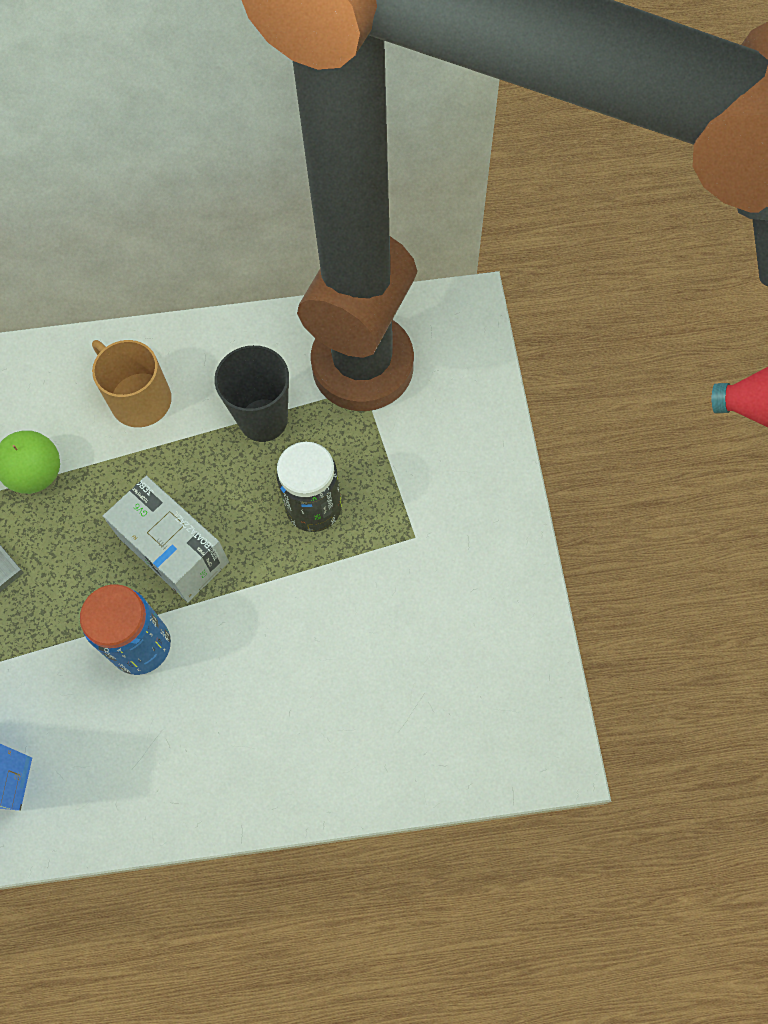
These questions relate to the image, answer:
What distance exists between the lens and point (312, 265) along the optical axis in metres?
1.574

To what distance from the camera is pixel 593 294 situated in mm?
2387

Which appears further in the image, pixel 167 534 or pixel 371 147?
pixel 167 534

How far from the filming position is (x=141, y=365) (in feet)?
4.304

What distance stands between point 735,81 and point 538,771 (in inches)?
28.57

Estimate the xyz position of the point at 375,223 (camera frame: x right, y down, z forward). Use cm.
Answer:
(-0.9, -28.9, 101.2)

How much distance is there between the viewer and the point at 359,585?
122.2 cm

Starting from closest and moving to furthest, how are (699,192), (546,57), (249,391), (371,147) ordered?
(546,57) → (371,147) → (249,391) → (699,192)

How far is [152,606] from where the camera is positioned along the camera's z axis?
3.988 ft

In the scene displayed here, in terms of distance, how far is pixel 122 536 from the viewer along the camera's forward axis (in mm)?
1188

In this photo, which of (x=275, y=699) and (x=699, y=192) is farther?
(x=699, y=192)

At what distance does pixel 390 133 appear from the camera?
133.2 centimetres

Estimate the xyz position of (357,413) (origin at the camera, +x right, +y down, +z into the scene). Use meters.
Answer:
(-0.034, -0.127, 1.308)

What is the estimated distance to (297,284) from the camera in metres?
1.614

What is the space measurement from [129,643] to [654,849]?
1.256m

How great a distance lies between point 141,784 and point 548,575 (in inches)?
20.92

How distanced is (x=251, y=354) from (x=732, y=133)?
0.632 metres

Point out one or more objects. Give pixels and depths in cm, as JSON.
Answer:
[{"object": "cup", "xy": [255, 388], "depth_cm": 129.0}]
